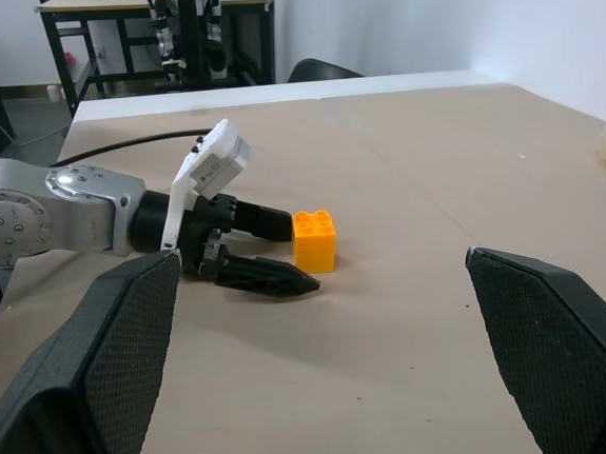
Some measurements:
- Work out how far the orange-yellow cube seen at <313, 239> is from the camera's viewpoint.
- Roughly 30.9 centimeters from the viewpoint.
- Looking at this photo, would you say the surface at <358, 410> is nearer to the camera than the surface at <90, 221>? (Y/N)
- Y
- What's the depth to the surface at <360, 349>?
- The depth is 26.3 centimeters.
- between the surface at <96, 442> and the surface at <250, 310> which is further from camera
- It would be the surface at <250, 310>.
